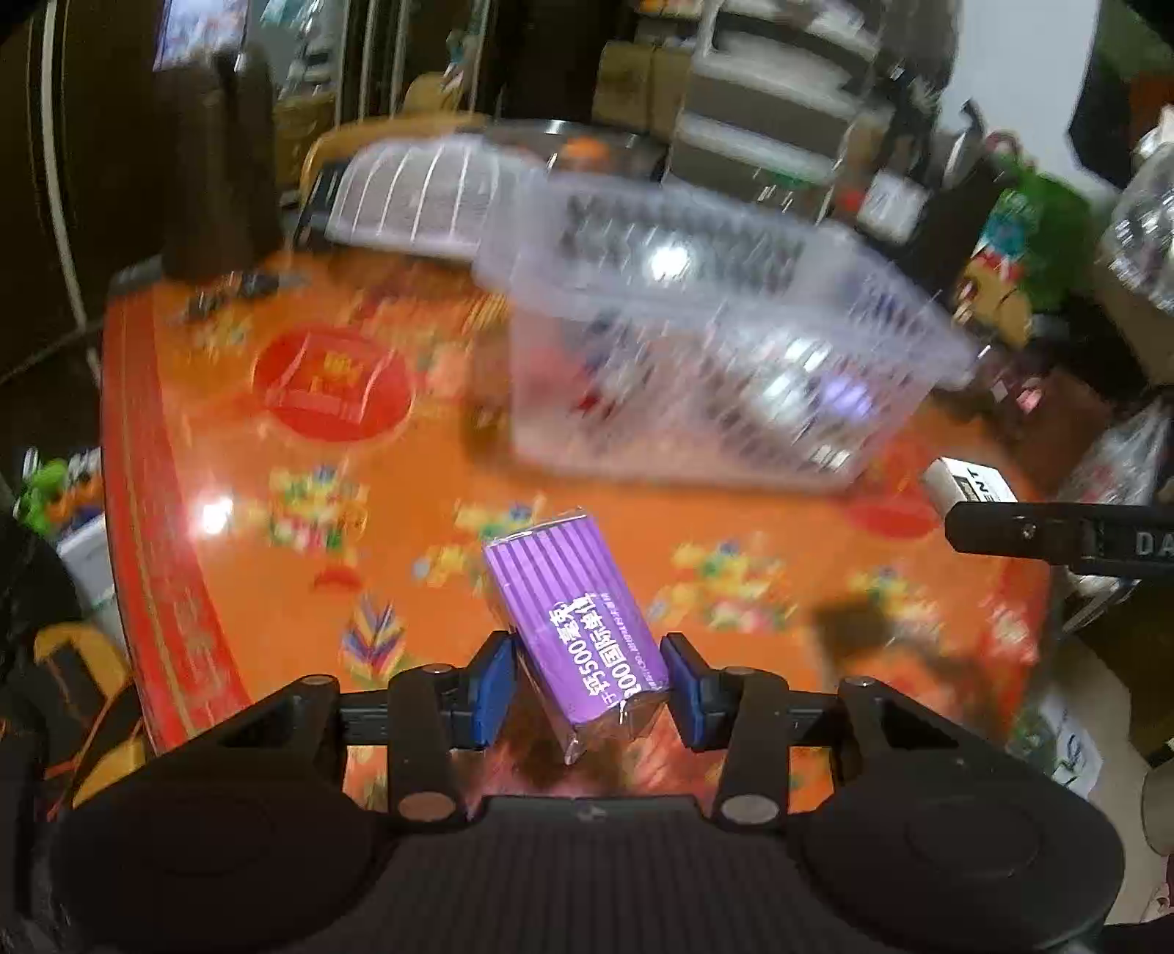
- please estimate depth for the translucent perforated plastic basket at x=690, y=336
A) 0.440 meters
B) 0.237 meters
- B)
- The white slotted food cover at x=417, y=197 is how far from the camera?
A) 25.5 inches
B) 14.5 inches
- B)
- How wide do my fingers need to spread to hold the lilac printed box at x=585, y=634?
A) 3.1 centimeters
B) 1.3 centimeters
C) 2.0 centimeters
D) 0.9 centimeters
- A)
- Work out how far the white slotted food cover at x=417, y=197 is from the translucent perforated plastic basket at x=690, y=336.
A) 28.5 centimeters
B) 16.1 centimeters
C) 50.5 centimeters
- A)
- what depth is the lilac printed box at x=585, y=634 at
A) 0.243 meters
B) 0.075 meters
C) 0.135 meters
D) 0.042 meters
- C)
